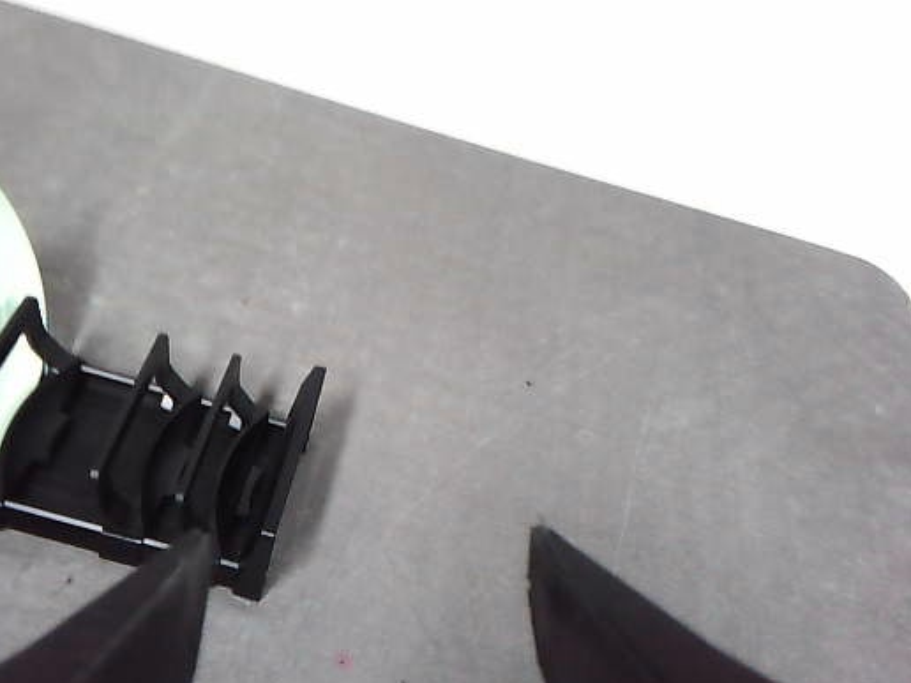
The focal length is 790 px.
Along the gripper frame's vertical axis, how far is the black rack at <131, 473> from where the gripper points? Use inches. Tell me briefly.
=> Shift 6.1 inches down.
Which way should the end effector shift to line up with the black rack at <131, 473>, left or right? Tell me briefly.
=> Hmm, left.
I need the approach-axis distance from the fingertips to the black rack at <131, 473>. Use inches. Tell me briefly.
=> I'd say 12.1 inches.
